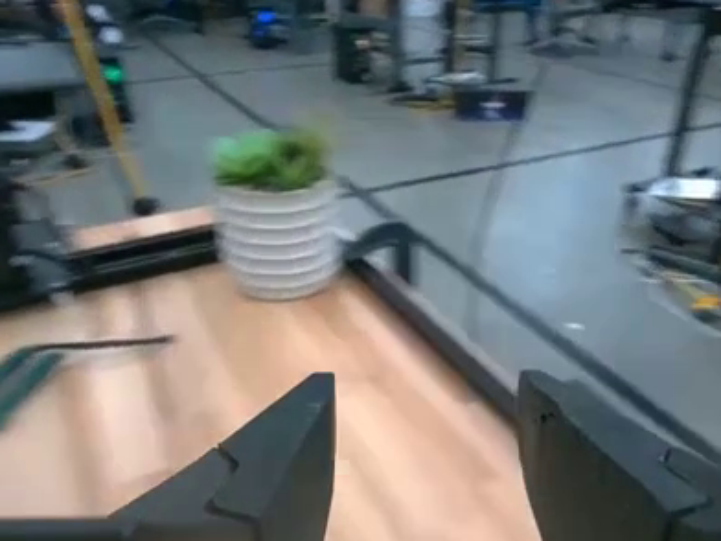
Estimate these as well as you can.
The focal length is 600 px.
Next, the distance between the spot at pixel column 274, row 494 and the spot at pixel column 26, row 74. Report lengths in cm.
roughly 121.3 cm
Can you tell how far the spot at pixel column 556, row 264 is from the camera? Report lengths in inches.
roughly 99.1 in
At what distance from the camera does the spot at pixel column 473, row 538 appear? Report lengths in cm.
roughly 38.7 cm
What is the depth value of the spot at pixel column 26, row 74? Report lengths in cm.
roughly 106.5 cm
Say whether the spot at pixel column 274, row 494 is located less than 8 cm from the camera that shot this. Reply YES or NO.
YES
